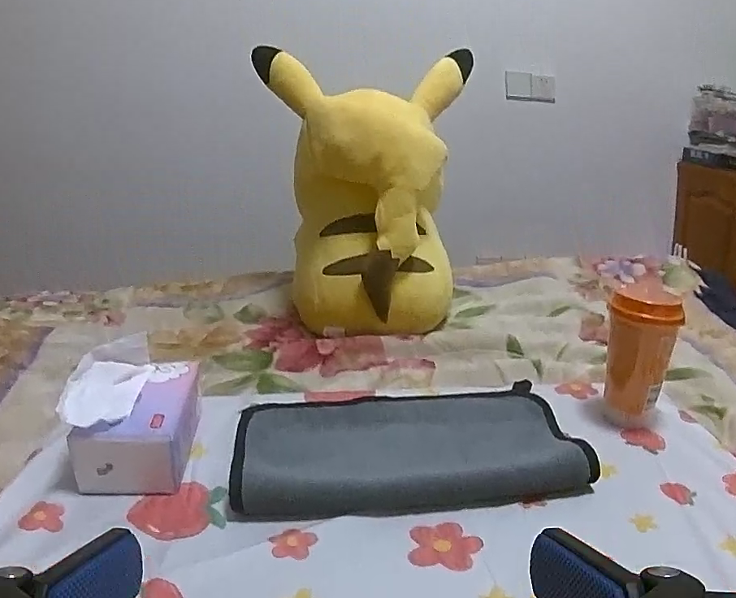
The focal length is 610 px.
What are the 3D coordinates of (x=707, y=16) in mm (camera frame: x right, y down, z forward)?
(1179, -1039, 1714)

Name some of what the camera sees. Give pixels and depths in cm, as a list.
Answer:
- yellow Pikachu plush (370, 214): 80.7 cm
- orange cup (642, 360): 52.8 cm
- tissue box (137, 430): 42.5 cm
- white fruit-print cloth (376, 588): 34.3 cm
- grey towel (403, 454): 48.1 cm

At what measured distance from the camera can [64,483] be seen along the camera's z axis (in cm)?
43.7

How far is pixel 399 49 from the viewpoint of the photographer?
1667 mm

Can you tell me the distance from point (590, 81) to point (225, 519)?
1.796 m

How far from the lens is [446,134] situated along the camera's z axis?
1760mm

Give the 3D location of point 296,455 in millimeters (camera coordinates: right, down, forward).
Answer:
(-58, 126, 477)

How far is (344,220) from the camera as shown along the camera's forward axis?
819 mm

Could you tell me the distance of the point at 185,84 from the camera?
1.605 meters

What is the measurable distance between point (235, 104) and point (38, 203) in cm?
66.3

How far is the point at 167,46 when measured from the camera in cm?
156.5

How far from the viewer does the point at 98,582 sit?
4.12 inches

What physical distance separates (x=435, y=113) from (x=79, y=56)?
1.200 metres

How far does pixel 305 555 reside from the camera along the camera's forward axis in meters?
0.371

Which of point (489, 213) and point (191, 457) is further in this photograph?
point (489, 213)

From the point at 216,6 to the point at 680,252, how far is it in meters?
1.616

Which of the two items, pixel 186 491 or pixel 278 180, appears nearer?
pixel 186 491

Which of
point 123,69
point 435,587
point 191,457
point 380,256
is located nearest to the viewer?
point 435,587
